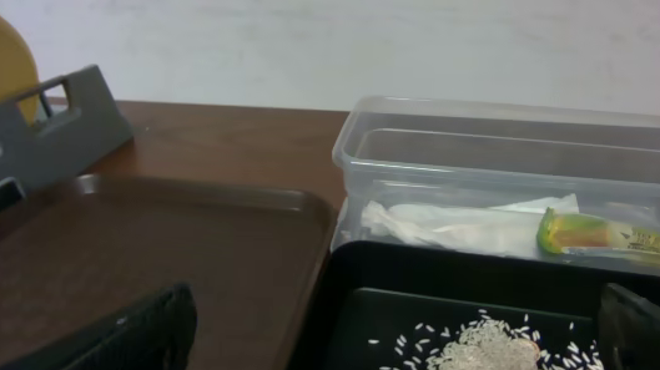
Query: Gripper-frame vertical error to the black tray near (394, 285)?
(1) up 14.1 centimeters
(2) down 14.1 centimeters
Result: (2)
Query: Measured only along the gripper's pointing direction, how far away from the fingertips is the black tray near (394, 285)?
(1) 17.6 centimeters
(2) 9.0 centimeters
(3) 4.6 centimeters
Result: (1)
